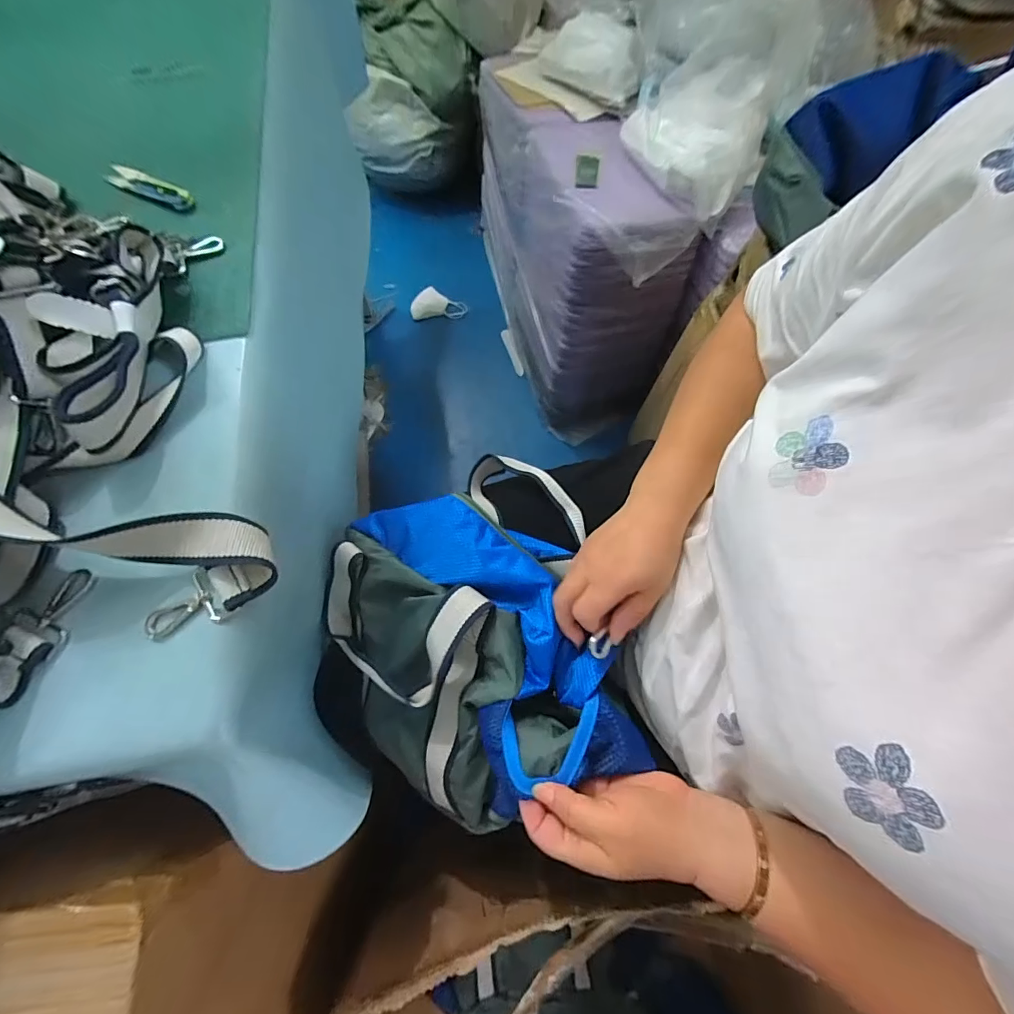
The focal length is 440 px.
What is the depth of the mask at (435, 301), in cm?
137.4
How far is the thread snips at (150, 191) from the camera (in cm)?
46.4
